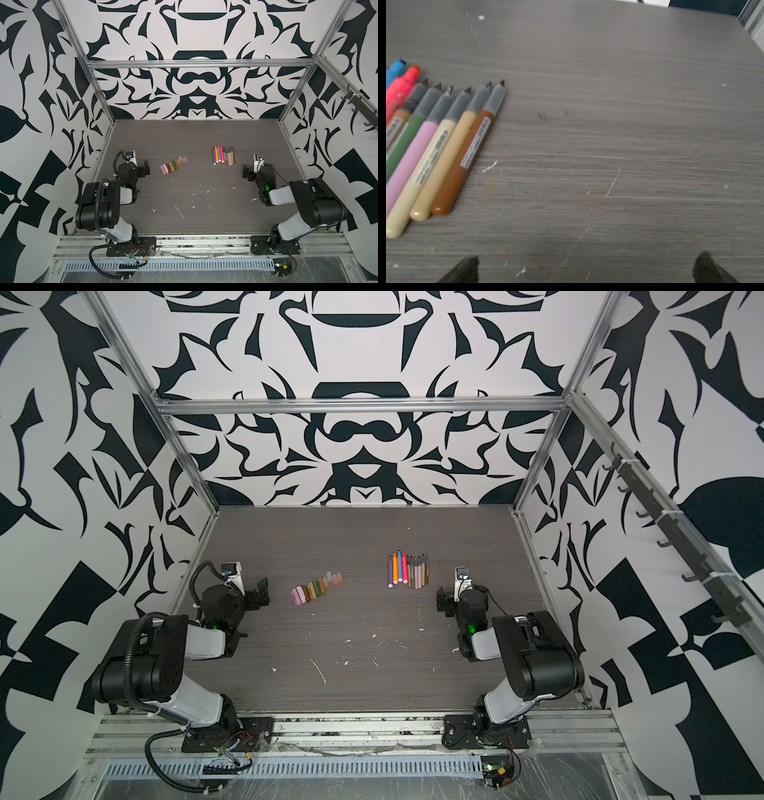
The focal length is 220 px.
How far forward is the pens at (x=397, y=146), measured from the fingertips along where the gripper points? 7.8 centimetres
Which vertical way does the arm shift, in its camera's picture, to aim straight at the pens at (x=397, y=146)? Up
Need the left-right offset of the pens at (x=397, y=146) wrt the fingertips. 13.3 centimetres left
